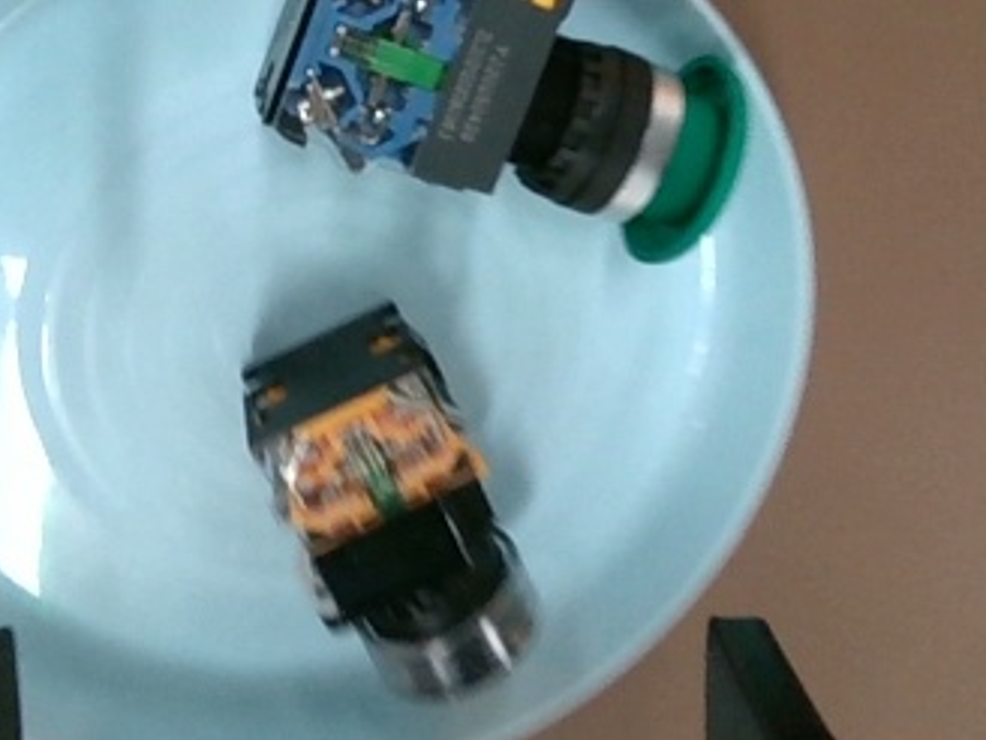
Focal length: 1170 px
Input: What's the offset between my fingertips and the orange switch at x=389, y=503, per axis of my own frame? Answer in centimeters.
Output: Right: 0.1 centimeters; up: 0.6 centimeters; forward: 4.3 centimeters.
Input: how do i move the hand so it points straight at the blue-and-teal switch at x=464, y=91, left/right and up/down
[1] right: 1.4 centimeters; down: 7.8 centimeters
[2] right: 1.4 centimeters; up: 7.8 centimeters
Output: 2
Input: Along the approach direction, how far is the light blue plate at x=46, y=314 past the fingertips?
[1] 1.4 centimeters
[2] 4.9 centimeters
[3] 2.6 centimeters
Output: 2
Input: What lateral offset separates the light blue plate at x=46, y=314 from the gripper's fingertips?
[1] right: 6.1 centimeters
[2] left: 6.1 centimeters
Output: 2
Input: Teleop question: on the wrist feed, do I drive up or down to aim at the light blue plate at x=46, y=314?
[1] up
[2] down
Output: 1
